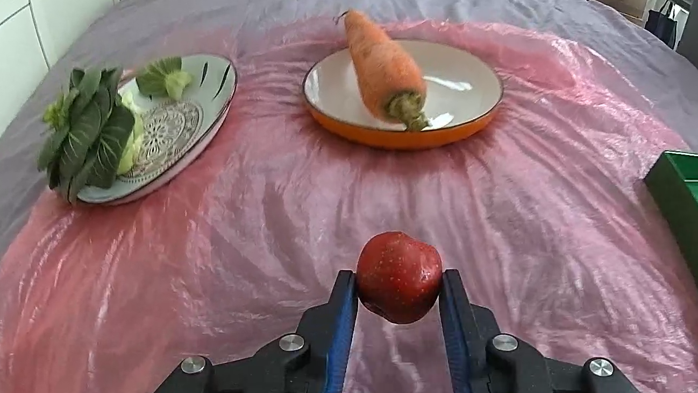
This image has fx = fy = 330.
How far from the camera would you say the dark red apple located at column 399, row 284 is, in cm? The dark red apple located at column 399, row 284 has a depth from the camera of 10.2 centimetres.
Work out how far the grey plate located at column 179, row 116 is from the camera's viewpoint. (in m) The grey plate located at column 179, row 116 is at a depth of 0.263 metres.
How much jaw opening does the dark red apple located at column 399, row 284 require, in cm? The physical width of the dark red apple located at column 399, row 284 comes out to 3.0 centimetres.
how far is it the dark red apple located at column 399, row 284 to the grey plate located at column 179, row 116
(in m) Between the dark red apple located at column 399, row 284 and the grey plate located at column 179, row 116, the distance is 0.283 metres.
